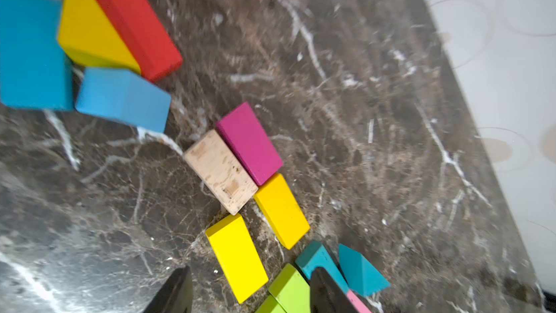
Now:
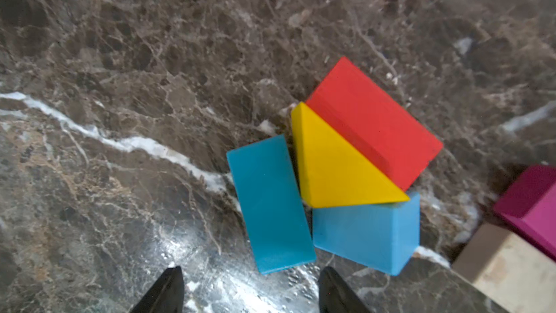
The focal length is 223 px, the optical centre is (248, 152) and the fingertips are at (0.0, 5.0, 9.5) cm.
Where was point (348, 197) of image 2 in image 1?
[92, 48]
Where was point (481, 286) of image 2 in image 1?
[189, 158]
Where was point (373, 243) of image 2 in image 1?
[113, 98]
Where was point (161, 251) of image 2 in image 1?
out of view
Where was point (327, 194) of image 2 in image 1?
[75, 39]
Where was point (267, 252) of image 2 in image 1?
[14, 85]
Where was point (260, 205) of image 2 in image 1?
[20, 42]
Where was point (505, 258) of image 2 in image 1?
[205, 143]
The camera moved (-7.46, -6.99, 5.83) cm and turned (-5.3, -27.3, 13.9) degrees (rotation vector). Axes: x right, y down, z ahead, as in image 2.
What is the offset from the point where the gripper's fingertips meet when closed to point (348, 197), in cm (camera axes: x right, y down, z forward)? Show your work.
Match in image 1: (92, 48)
Lens distortion: small
With the camera's turn undone = (92, 48) rotated by (5.3, 27.3, -13.9) degrees = (196, 68)
Disparity in x = 196 - 348 = -152 px
Pixels from centre = 196 - 248 = -52 px
Depth = (focal length · move right - pixels from centre · move ahead) / disparity = (223 · (-7.46) - (-52) · 5.83) / (-152) = (-1663.58 - (-303.16)) / (-152) = -1360.42 / (-152) = 9.0 cm
Right of the camera = (x - centre x) · depth / focal length = (348 - 248) · 9.0 / 223 = 4.0 cm
Down from the camera = (y - centre y) · depth / focal length = (197 - 152) · 9.0 / 223 = 1.8 cm
Offset = (right, down, depth) - fingertips = (4.0, 1.8, 9.0) - (0.0, 5.0, 9.5) = (4.0, -3.2, -0.5) cm
Is that point where the fingertips would close? no
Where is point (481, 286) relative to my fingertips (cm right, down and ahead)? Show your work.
Match in image 1: (189, 158)
Lens distortion: small
With the camera's turn undone = (189, 158) rotated by (5.3, 27.3, -13.9) degrees = (297, 138)
Disparity in x = 297 - 481 = -184 px
Pixels from centre = 297 - 248 = 49 px
Depth = (focal length · move right - pixels from centre · move ahead) / disparity = (223 · (-7.46) - 49 · 5.83) / (-184) = (-1663.58 - 285.67) / (-184) = -1949.25 / (-184) = 10.6 cm
Right of the camera ≈ 11.1 cm
Down from the camera ≈ 6.0 cm
Offset = (right, down, depth) - fingertips = (11.1, 6.0, 10.6) - (0.0, 5.0, 9.5) = (11.1, 1.0, 1.1) cm
Is that point where the fingertips would close? no
